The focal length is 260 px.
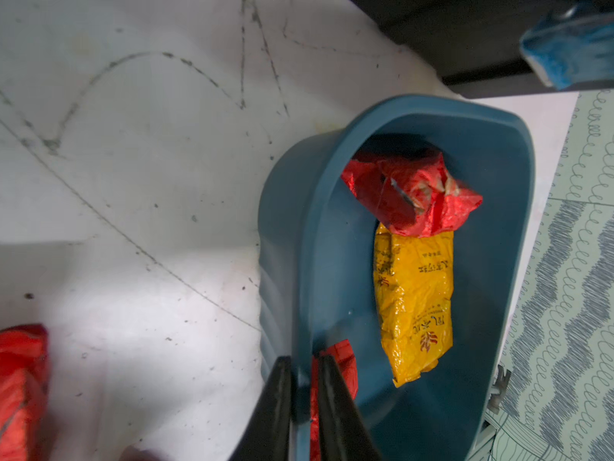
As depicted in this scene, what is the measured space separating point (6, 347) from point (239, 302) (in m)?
0.084

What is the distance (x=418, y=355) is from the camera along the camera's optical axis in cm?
18.3

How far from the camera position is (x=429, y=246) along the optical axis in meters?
0.174

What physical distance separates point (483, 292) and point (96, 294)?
225mm

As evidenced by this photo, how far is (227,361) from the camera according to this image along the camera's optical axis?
0.480 ft

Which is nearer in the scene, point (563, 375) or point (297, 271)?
point (297, 271)

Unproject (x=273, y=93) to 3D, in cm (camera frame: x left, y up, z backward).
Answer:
(1.7, 6.3, -12.6)

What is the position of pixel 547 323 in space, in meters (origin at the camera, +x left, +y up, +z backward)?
(-0.387, -0.140, -0.423)

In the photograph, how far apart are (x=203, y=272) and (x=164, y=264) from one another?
0.059ft

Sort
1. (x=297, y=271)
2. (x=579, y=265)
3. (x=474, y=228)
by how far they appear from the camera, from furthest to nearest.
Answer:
(x=579, y=265) → (x=474, y=228) → (x=297, y=271)

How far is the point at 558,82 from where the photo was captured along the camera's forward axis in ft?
0.407

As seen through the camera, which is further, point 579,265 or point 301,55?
point 579,265

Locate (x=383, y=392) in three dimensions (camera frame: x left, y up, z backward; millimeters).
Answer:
(-69, -136, -235)

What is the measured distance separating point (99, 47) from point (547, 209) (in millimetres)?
579

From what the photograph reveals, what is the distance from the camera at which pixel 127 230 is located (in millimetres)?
107

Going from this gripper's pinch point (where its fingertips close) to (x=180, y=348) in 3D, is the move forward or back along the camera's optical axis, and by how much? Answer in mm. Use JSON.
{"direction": "forward", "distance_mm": 34}

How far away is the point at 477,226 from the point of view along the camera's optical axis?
0.179 metres

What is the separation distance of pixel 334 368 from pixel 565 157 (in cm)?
54.0

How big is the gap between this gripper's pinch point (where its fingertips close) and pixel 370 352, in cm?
13.6

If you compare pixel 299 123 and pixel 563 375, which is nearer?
pixel 299 123

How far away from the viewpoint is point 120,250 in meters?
0.107

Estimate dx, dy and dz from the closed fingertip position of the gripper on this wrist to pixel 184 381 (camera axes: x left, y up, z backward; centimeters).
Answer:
(6.3, -2.5, -3.9)

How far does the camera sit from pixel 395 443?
21.7cm

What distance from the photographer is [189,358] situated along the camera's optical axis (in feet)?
0.440

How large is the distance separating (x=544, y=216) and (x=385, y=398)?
411 millimetres

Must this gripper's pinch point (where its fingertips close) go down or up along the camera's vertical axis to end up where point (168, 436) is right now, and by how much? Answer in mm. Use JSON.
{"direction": "down", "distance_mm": 54}

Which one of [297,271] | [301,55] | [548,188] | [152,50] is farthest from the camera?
[548,188]
